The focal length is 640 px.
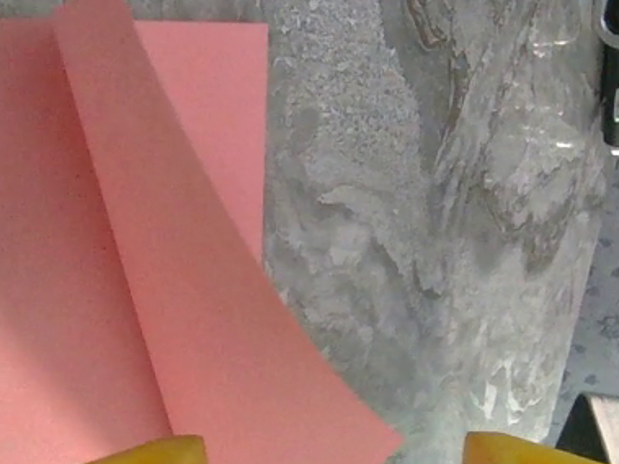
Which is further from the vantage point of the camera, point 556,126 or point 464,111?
point 556,126

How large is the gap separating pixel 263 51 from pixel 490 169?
0.602ft

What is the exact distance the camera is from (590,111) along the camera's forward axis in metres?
0.457

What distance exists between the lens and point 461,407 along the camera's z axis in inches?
14.07

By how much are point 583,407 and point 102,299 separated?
125 millimetres

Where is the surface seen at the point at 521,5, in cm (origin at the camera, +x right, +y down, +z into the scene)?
(10.0, -10.7, 29.8)

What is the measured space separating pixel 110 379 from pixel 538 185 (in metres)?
0.312

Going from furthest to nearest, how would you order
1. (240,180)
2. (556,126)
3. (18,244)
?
(556,126) > (240,180) > (18,244)

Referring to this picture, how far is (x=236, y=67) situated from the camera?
15.2cm

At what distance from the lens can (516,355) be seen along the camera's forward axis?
434 mm

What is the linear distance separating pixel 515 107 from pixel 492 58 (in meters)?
0.047

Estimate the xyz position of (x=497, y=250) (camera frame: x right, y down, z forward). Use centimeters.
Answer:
(10.2, 1.0, 34.6)

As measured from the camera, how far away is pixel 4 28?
0.105 metres

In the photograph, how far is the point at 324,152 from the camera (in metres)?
0.190

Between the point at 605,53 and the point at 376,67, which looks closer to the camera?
the point at 376,67

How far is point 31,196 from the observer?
0.115 m

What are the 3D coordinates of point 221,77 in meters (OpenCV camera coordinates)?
(-0.020, -0.036, 0.148)

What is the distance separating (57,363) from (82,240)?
0.025 metres

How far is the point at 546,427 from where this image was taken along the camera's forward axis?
0.586 m

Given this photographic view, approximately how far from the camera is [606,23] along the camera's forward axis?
40.3 cm

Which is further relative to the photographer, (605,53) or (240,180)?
(605,53)

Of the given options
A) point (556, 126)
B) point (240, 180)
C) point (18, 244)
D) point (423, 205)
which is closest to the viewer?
point (18, 244)

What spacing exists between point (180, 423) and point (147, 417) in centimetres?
1.1
